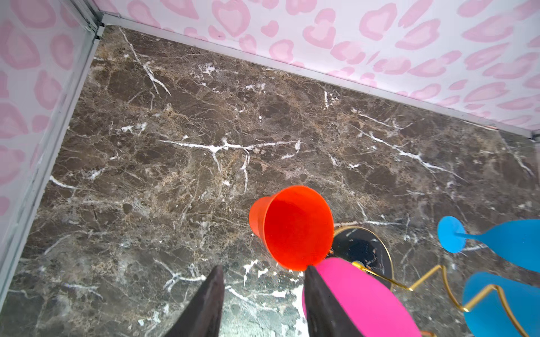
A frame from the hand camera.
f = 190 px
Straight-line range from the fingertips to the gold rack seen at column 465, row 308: 10.8 inches.
